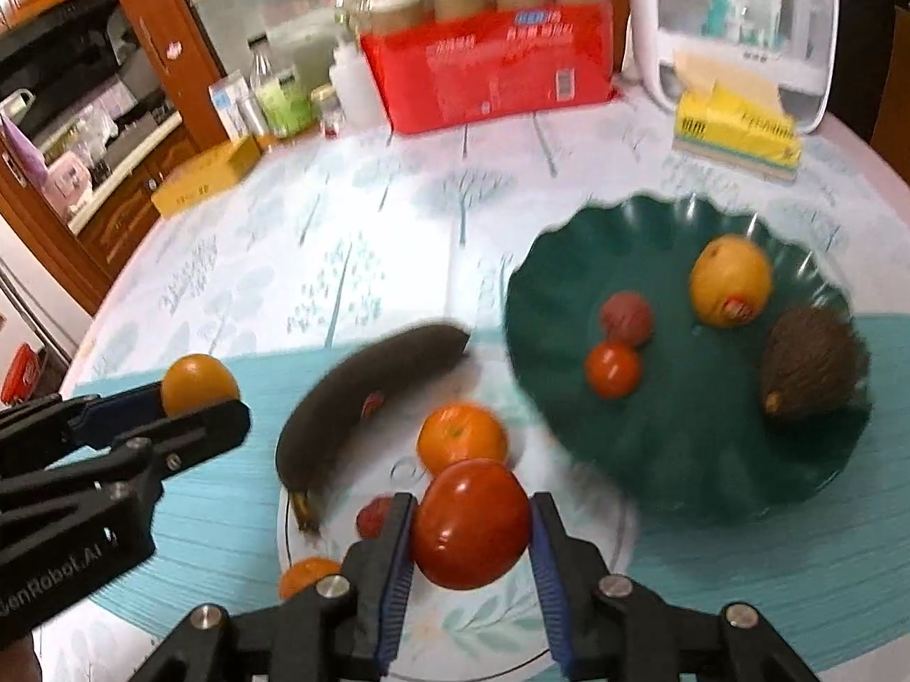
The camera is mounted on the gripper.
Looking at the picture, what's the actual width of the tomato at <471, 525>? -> About 2.9 centimeters, judging by the image.
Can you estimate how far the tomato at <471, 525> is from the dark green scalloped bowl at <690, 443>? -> roughly 16.1 centimeters
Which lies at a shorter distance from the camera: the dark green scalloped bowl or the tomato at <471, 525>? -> I'd say the tomato.
